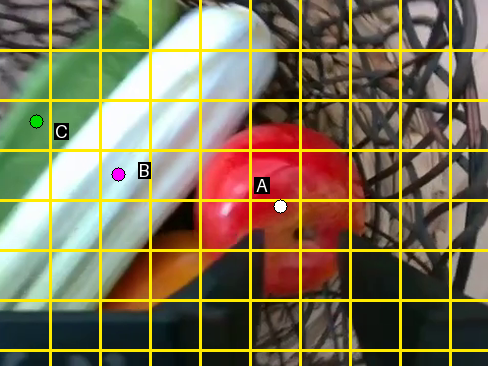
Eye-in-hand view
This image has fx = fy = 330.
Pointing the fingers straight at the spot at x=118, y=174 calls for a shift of 3.1in to the left and 0.4in up.
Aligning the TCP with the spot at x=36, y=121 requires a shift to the left.
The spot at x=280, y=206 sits 1.4in from the gripper's fingertips.
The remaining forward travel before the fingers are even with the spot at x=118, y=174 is 1.7in.
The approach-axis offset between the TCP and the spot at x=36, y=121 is 2.3in.
